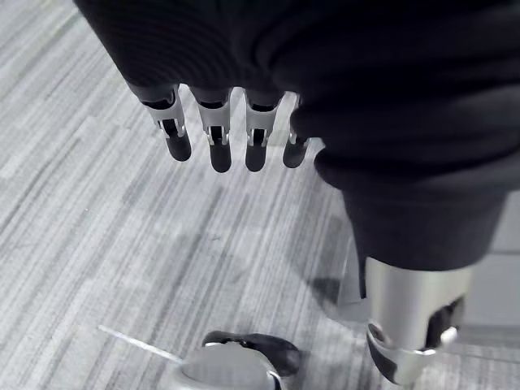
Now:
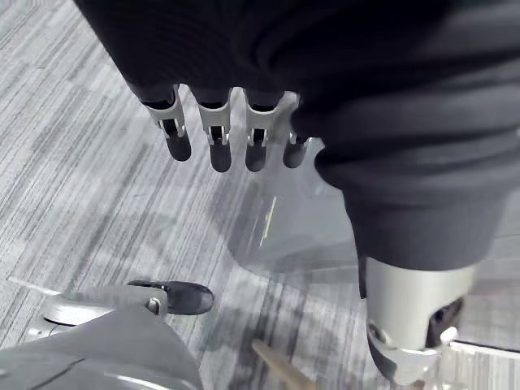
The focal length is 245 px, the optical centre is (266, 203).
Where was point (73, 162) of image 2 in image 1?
[157, 211]
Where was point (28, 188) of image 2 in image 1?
[118, 238]
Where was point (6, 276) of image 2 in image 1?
[97, 324]
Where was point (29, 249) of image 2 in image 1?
[118, 297]
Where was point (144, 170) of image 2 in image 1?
[219, 212]
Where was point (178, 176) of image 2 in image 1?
[253, 217]
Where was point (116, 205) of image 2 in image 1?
[195, 249]
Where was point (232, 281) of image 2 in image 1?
[321, 336]
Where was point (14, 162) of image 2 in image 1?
[107, 213]
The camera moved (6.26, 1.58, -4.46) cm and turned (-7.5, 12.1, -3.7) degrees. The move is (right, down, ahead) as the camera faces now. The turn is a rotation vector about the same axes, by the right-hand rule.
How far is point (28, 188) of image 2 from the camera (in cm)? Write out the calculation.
Same point in image 1: (118, 238)
Lens distortion: small
Corrected for the turn = (118, 238) rotated by (7.5, -12.1, 3.7) degrees = (36, 196)
Parallax in x = 36 − 28 = 8 px, too small to triangulate
Estimated depth ≈ 51.6 cm
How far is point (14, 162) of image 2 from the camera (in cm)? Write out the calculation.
Same point in image 1: (107, 213)
Lens distortion: small
Corrected for the turn = (107, 213) rotated by (7.5, -12.1, 3.7) degrees = (20, 165)
Parallax in x = 20 − 14 = 6 px, too small to triangulate
Estimated depth ≈ 52.2 cm
